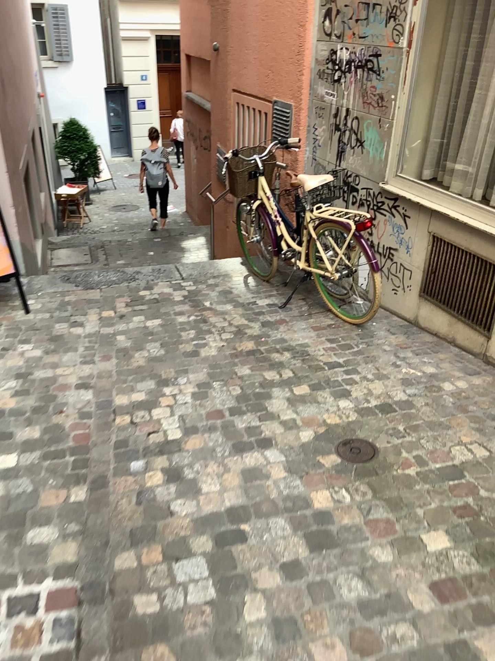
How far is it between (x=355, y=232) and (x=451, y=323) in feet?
2.59

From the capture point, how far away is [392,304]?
3.75 meters

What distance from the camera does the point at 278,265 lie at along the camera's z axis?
450 centimetres

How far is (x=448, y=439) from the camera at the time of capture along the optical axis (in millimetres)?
2418

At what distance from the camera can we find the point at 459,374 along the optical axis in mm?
2957

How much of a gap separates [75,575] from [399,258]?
271 cm

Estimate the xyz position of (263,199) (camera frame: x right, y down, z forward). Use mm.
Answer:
(123, -926, 4086)

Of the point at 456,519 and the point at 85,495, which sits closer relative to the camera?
the point at 456,519

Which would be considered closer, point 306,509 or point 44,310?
point 306,509

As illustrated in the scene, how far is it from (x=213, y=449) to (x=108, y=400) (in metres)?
0.71

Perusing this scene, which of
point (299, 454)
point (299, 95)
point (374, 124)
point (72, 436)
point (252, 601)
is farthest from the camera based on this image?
point (299, 95)

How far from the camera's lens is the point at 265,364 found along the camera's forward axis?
3.16 m

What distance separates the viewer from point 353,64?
3.72 meters

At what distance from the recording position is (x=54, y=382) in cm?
299

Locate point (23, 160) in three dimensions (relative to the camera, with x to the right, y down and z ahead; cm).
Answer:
(-182, -133, 448)

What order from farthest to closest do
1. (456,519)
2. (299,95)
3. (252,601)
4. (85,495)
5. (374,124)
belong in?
(299,95)
(374,124)
(85,495)
(456,519)
(252,601)

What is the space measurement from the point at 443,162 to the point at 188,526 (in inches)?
107

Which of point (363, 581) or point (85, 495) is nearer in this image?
point (363, 581)

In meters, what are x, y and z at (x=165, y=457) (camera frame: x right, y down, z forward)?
(-0.35, 0.58, 2.38)

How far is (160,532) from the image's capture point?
1.97 meters

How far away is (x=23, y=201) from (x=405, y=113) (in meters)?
3.04

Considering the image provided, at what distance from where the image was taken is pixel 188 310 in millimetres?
3977

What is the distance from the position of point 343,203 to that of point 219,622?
10.4 ft
